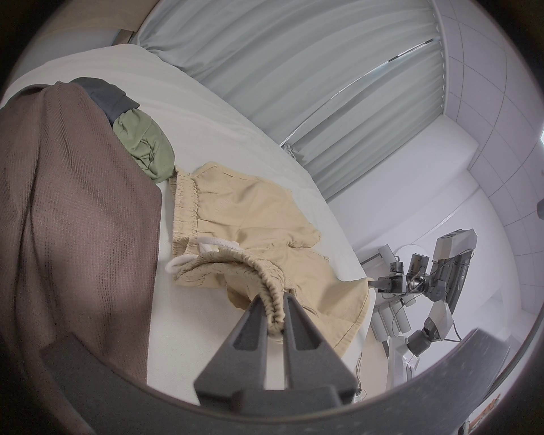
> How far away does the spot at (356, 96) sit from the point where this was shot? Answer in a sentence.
Along the camera's viewing axis, the spot at (356, 96) is 38.9 inches out.
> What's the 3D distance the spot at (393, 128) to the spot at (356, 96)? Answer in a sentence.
From the spot at (393, 128) to the spot at (356, 96) it is 32.0 inches.
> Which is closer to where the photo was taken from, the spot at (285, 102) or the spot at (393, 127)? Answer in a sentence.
Checking the spot at (285, 102) against the spot at (393, 127), the one with less depth is the spot at (285, 102).
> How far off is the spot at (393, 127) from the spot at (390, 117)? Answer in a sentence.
The distance from the spot at (390, 117) to the spot at (393, 127) is 8.1 inches.
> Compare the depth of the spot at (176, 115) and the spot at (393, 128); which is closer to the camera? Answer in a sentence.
The spot at (176, 115) and the spot at (393, 128) differ in depth, and the closer of them is the spot at (176, 115).
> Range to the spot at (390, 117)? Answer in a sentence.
The distance from the camera to the spot at (390, 117) is 46.6 inches.
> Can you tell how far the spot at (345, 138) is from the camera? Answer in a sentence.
The spot at (345, 138) has a depth from the camera of 54.5 inches.
